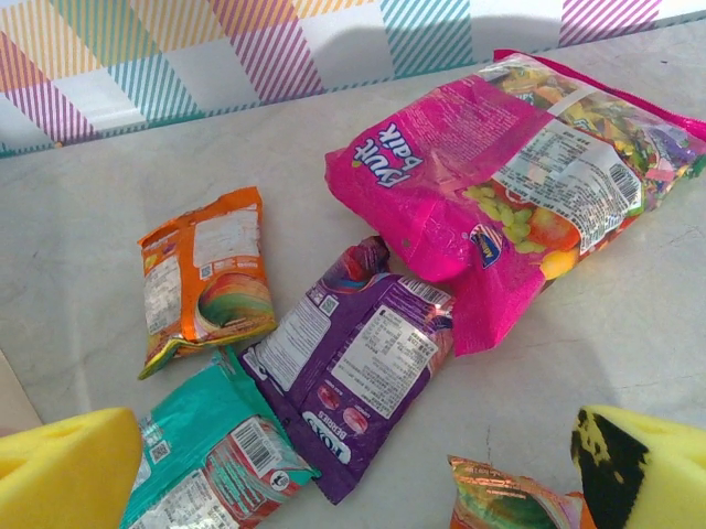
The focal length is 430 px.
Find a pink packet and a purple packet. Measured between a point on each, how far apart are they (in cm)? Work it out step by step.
Pink packet: at (519, 168), depth ≈ 31.3 cm
Purple packet: at (344, 364), depth ≈ 29.3 cm
Offset in the image plane ≈ 18.7 cm
Depth offset = 31.3 − 29.3 = 2.0 cm
Straight-line distance = √(offset in the image plane² + depth offset²) = √(18.7² + 2.0²) = 18.8 cm
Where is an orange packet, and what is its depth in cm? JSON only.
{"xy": [206, 292], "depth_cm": 35.2}
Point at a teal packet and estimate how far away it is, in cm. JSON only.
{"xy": [222, 465], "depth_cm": 27.8}
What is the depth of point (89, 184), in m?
0.552
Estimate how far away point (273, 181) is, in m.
0.458
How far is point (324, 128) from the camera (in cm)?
47.8
